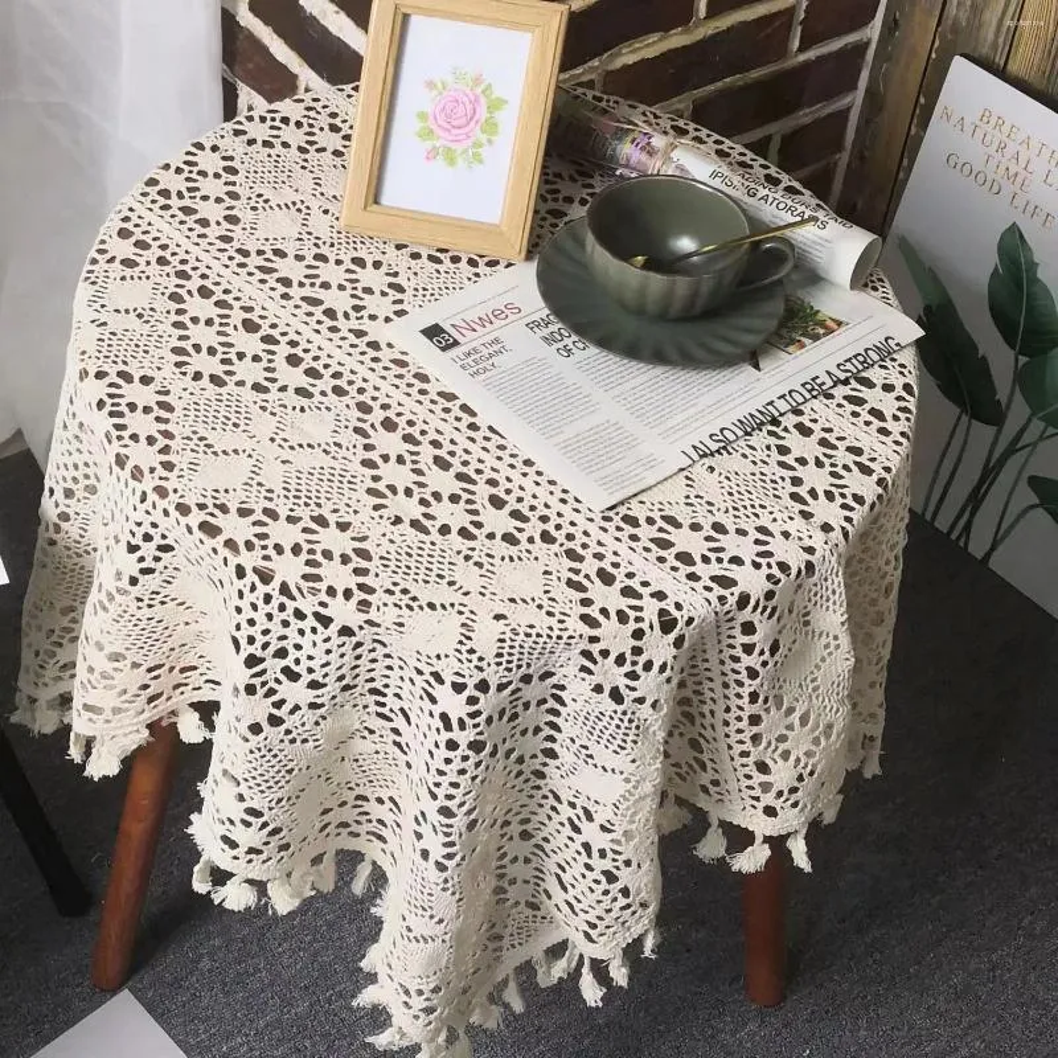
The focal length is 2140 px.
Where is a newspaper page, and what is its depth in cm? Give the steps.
Pixel: (635, 397)
Endpoints: (385, 337), (921, 333)
Size in pixels = √((921 - 385)² + (337 - 333)²) = 536 px
Real size ≈ 32.7 cm
Depth = focal length × real size / size in pixels = 2140 × 32.7 / 536 = 130.6 cm
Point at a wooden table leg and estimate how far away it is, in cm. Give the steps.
Pixel: (134, 854)
Endpoints: (105, 989), (163, 725)
Size in pixels = √((163 - 105)² + (989 - 725)²) = 270 px
Real size ≈ 18.2 cm
Depth = focal length × real size / size in pixels = 2140 × 18.2 / 270 = 144.3 cm
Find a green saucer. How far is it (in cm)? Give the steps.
Pixel: (646, 329)
Endpoints: (537, 282), (759, 343)
Size in pixels = √((759 - 537)² + (343 - 282)²) = 230 px
Real size ≈ 14.3 cm
Depth = focal length × real size / size in pixels = 2140 × 14.3 / 230 = 133.1 cm
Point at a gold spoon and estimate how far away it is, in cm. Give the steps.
Pixel: (718, 246)
Endpoints: (634, 267), (817, 218)
Size in pixels = √((817 - 634)² + (267 - 218)²) = 189 px
Real size ≈ 11.7 cm
Depth = focal length × real size / size in pixels = 2140 × 11.7 / 189 = 132.5 cm
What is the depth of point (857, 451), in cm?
128.5
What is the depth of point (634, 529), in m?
1.227
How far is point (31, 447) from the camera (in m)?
1.823
